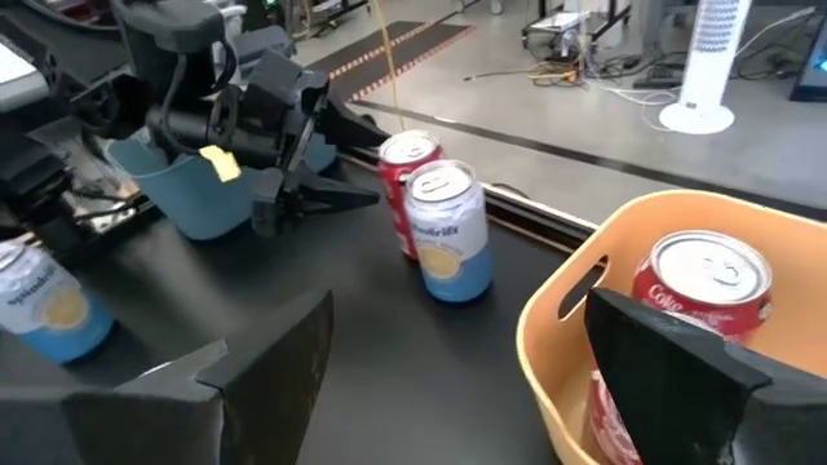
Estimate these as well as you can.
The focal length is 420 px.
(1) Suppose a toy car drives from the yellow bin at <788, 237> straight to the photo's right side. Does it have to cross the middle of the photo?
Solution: no
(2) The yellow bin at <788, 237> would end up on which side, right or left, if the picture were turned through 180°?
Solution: left
